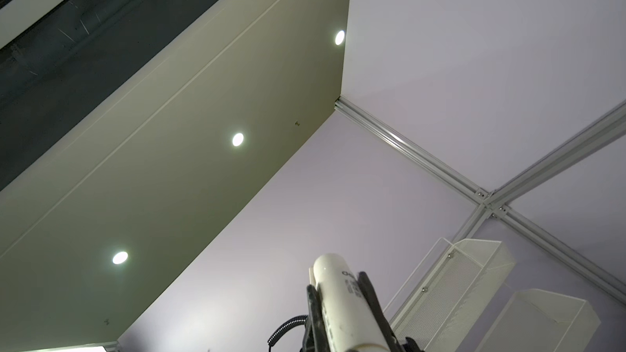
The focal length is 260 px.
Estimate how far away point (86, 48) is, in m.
1.479
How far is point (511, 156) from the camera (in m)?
0.620
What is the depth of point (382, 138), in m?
0.860
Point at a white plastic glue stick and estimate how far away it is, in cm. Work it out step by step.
Pixel: (354, 331)
Edge pixels: (331, 351), (379, 328)
Size in the image = √((379 − 331)² + (351 − 328)²) = 53 px
Physical size ≈ 2.3 cm
Depth = focal length × physical size / size in the image = 260 × 2.3 / 53 = 11.3 cm
